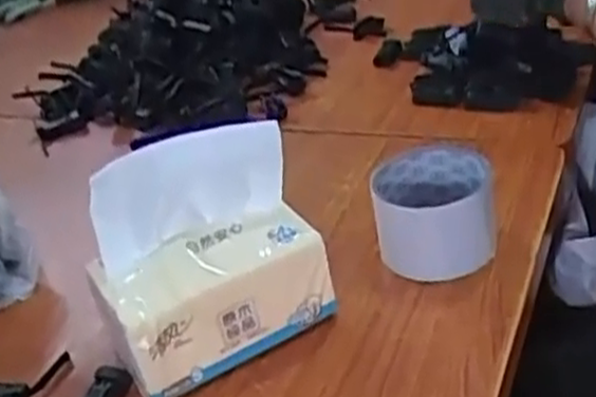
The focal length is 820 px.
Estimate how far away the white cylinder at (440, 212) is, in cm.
58.9
